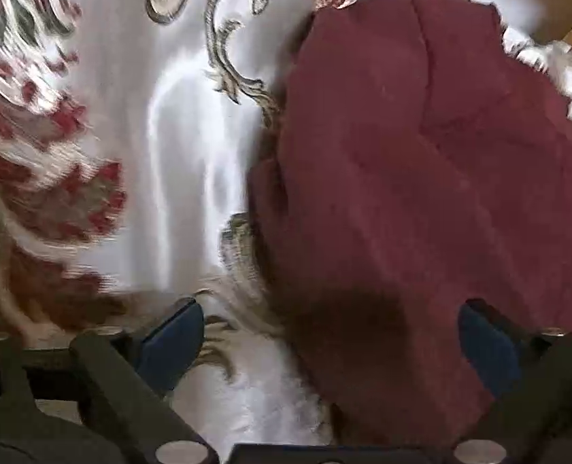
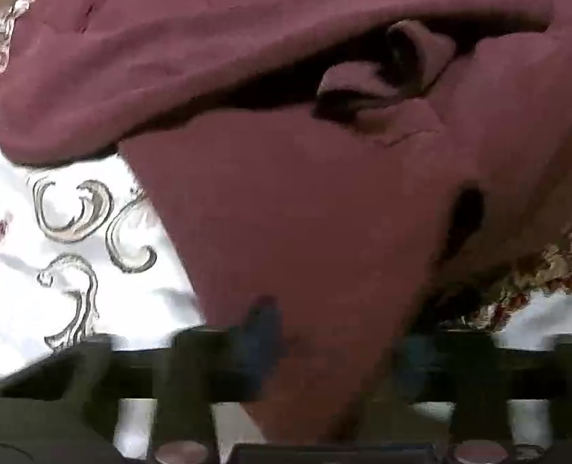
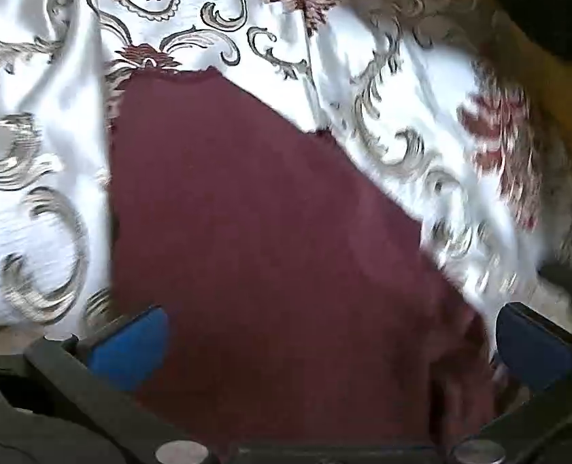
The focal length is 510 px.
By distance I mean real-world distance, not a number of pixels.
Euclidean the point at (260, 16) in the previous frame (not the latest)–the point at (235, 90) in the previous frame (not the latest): 6.5 cm.
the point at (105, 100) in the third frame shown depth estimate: 28.2 cm.
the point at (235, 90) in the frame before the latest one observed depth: 26.6 cm.
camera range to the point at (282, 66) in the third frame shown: 39.2 cm.
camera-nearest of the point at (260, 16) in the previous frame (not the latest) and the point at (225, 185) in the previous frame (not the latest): The point at (225, 185) in the previous frame (not the latest).
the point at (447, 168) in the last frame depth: 42.0 cm.
